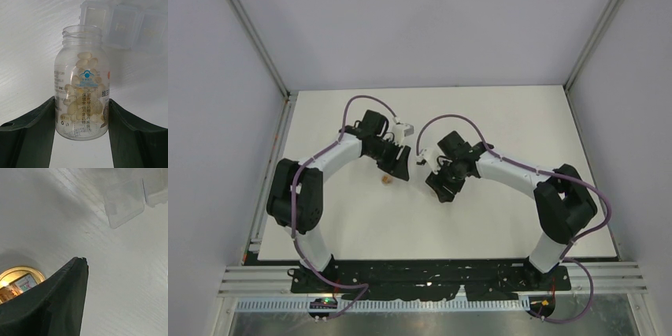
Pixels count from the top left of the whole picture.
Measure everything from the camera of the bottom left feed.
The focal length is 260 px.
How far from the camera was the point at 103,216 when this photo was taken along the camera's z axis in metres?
0.21

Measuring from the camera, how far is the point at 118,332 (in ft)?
0.83

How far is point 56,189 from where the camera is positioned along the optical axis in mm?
191

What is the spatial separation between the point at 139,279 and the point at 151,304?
33 mm

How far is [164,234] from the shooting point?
0.23 meters

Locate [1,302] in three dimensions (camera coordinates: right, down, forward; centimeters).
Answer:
(-5.5, 3.4, 19.5)

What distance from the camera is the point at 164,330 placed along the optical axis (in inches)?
10.70

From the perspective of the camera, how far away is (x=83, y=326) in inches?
9.39

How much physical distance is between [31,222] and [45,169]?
3.8cm

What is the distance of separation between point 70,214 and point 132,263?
0.235 ft

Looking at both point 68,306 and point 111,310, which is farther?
point 111,310

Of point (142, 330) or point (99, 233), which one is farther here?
point (142, 330)

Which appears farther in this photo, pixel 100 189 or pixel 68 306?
pixel 100 189

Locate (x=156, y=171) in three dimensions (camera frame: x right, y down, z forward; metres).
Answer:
(0.059, -0.066, 0.207)

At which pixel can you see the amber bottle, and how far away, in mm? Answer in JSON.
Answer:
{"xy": [16, 283], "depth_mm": 195}

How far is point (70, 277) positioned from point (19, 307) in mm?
33

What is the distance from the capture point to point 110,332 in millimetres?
250

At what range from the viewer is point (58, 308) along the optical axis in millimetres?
95
